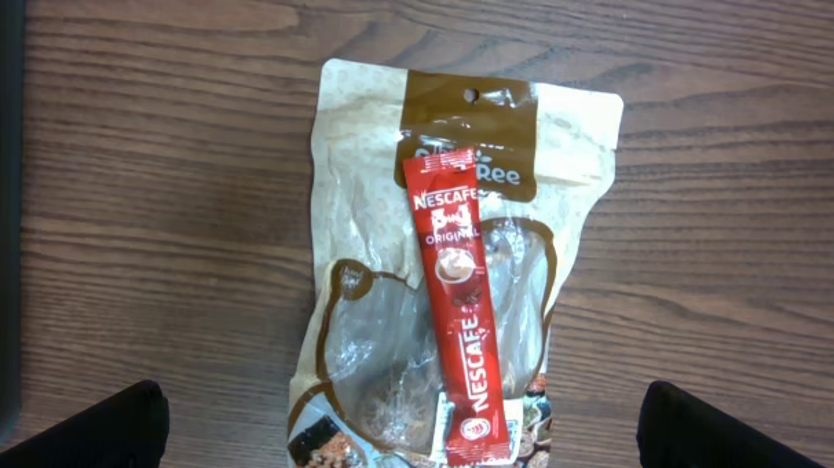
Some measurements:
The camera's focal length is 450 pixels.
### In gripper-forward terms, how far away is the snack pouch @ (x=370, y=426) from the tips? Use a full sentence.
The along-axis distance from the fingertips to the snack pouch @ (x=370, y=426) works out to 9.5 cm.

### Is the gap between the fingertips and the red Nescafe stick @ (x=441, y=174) smaller than 23 cm?
yes

### Based on this wrist cam shot, is the snack pouch @ (x=370, y=426) left of where the TCP is now?
yes

### Find how much the snack pouch @ (x=370, y=426) is above or below the end effector axis, per the wrist camera. Use a full sentence.
Seen from the wrist camera, the snack pouch @ (x=370, y=426) sits off the gripper axis vertically, at 11.1 cm down.

